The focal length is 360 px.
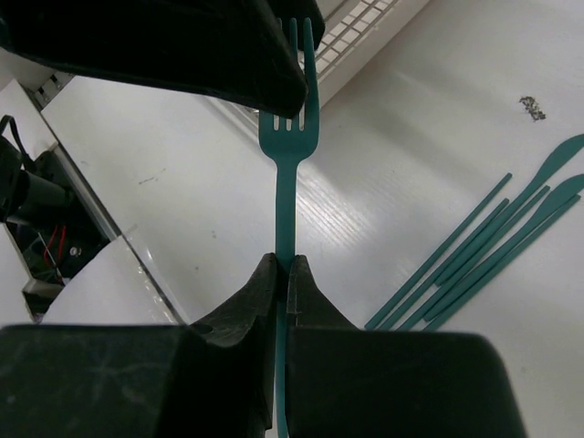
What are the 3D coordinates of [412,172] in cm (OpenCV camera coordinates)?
(10.9, -4.2, 34.6)

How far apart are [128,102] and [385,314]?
1.457 ft

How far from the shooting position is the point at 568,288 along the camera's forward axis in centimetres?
27.9

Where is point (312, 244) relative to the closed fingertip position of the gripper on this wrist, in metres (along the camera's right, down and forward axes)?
(0.018, 0.008, 0.205)

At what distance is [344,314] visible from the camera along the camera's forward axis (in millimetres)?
325

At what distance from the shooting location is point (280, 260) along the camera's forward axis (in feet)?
0.445

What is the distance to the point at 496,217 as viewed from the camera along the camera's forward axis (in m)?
0.310

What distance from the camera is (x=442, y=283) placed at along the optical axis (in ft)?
1.003

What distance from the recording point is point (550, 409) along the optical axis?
0.852 feet

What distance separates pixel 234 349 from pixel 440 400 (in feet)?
0.078

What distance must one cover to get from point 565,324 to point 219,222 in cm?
32.7

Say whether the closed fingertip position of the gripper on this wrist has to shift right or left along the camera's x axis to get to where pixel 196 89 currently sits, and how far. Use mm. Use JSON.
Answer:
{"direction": "left", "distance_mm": 26}

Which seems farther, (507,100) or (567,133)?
(507,100)

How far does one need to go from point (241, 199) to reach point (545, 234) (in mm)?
289

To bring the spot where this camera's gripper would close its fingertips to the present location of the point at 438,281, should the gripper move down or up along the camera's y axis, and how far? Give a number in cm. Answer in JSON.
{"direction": "down", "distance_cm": 3.7}

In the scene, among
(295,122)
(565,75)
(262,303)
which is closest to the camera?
(262,303)

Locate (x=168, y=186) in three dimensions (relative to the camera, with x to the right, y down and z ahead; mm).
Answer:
(-159, -36, 433)

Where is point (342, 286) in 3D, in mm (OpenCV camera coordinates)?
(39, 65, 332)

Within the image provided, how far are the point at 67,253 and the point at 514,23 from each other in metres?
0.567

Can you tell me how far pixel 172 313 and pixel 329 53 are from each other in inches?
12.27

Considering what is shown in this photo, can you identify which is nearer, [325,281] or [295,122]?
[295,122]

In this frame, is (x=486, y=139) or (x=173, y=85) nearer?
(x=173, y=85)

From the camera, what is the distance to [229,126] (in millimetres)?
433

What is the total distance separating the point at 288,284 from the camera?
10.6 cm

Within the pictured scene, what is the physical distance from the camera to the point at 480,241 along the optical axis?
306 millimetres

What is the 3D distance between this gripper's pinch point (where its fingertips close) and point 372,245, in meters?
0.201

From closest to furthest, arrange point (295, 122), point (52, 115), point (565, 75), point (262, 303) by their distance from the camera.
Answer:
point (262, 303) < point (295, 122) < point (565, 75) < point (52, 115)
